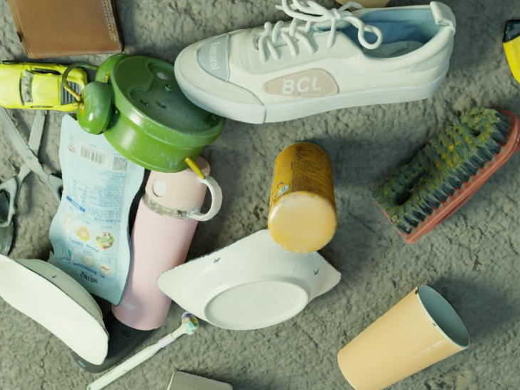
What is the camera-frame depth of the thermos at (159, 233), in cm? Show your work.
Opposite edges: (201, 156), (128, 326)
Actual size parallel to the image plane ~ 19.8 cm
Size in pixels = sqrt((201 - 128)**2 + (326 - 156)**2) = 185 px
Focal length ~ 660 px
Distance from the camera = focal length * actual size / size in pixels = 660 * 19.8 / 185 = 70.6 cm
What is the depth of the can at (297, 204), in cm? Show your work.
Opposite edges: (302, 142), (301, 253)
Actual size parallel to the image plane ~ 10.4 cm
Size in pixels = sqrt((302 - 301)**2 + (253 - 142)**2) = 111 px
Distance from the camera = focal length * actual size / size in pixels = 660 * 10.4 / 111 = 61.8 cm
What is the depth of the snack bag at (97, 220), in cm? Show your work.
Opposite edges: (65, 115), (117, 304)
Actual size parallel to the image plane ~ 20.9 cm
Size in pixels = sqrt((117 - 65)**2 + (304 - 115)**2) = 196 px
Distance from the camera = focal length * actual size / size in pixels = 660 * 20.9 / 196 = 70.4 cm
